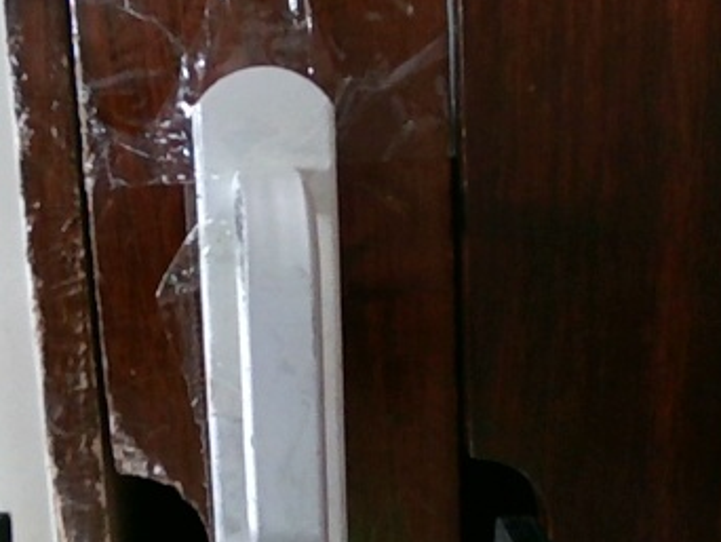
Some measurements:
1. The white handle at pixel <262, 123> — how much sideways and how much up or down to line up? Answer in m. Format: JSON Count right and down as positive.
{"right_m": 0.002, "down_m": -0.071}
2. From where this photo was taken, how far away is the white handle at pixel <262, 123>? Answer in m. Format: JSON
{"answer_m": 0.175}
